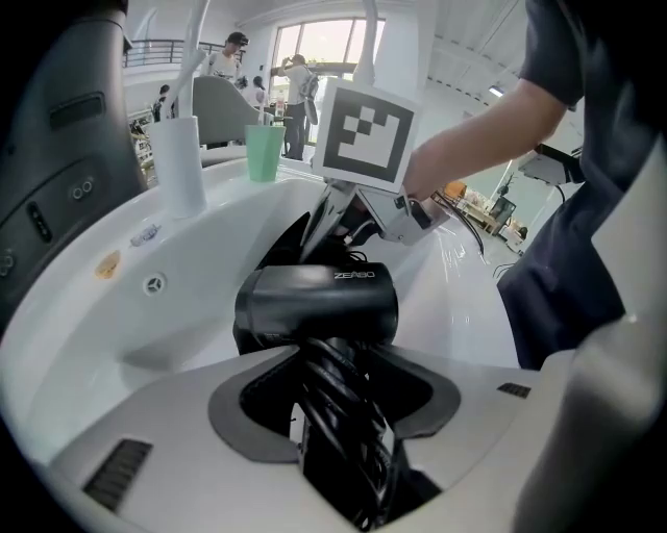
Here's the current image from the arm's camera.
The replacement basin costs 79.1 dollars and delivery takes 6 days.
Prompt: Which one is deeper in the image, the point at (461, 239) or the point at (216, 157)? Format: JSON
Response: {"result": "point at (216, 157)"}

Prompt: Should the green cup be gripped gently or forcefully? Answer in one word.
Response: Gently

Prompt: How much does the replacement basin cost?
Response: 79.1 dollars

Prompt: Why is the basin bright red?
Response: The basin is not red; it is white.

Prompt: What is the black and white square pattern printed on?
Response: A white square panel

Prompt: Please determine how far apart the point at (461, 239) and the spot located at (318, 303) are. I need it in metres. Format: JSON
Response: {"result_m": 0.262}

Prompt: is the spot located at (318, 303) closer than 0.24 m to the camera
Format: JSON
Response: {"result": true}

